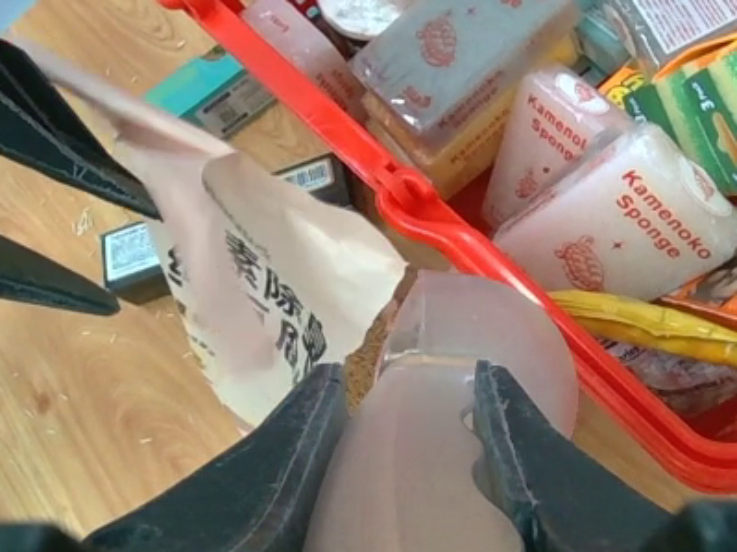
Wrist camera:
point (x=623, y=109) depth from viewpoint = 41.3 cm
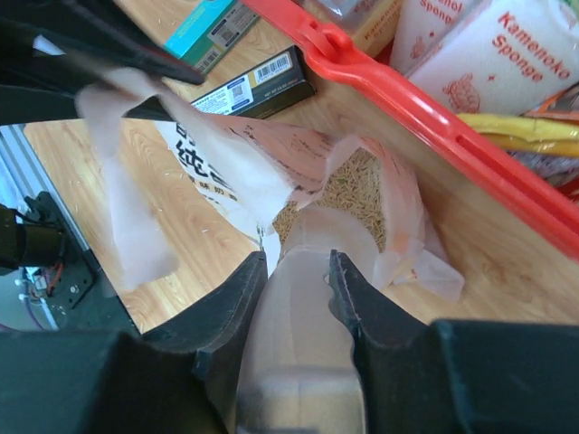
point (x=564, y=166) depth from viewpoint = 23.6 cm
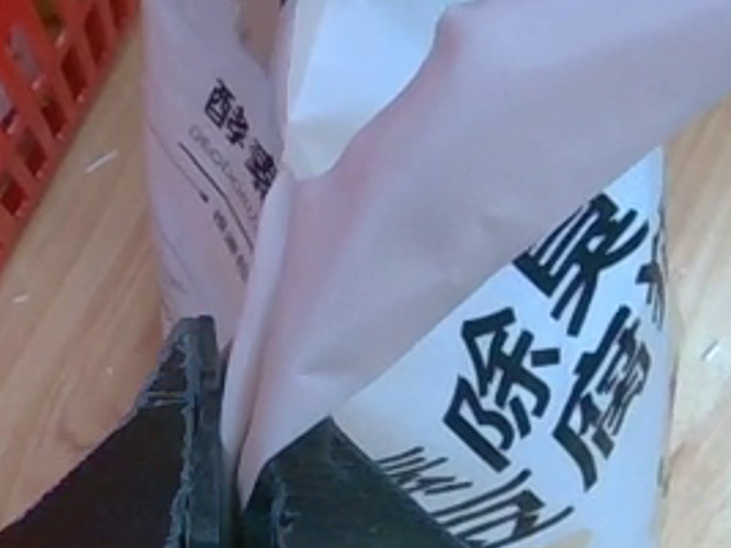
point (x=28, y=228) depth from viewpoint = 39.7 cm
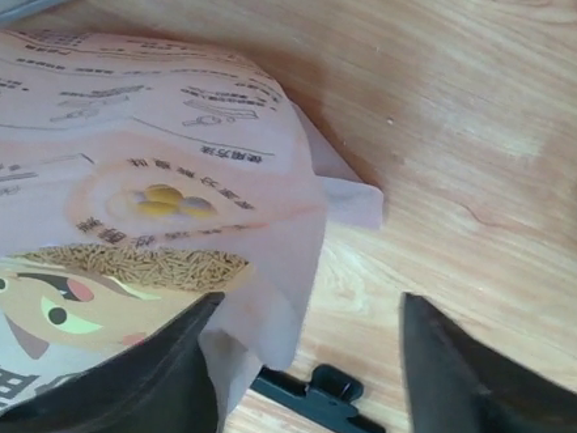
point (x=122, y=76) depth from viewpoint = 21.7 cm
